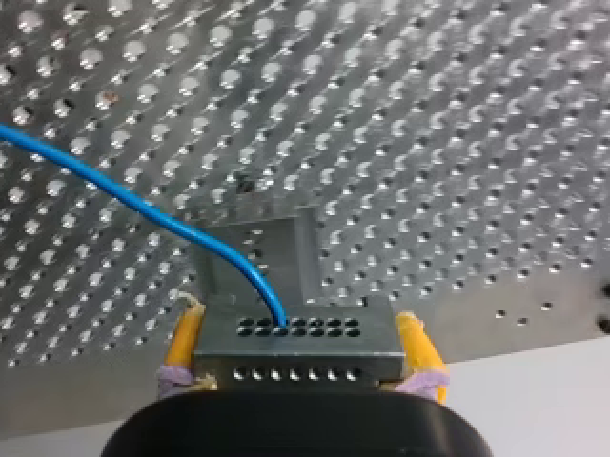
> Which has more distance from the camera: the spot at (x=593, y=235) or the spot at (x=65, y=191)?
The spot at (x=593, y=235)
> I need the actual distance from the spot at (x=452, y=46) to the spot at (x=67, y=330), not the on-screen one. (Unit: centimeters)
25.6 cm
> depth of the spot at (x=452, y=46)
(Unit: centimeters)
26.8 cm
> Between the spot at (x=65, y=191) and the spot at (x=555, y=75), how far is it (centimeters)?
24.4 cm
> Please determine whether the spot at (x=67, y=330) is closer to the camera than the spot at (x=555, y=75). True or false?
False
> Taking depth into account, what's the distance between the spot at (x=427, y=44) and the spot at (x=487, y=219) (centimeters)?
10.3 cm
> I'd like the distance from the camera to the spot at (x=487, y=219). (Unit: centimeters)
31.6 cm
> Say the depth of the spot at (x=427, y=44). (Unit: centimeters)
26.6 cm
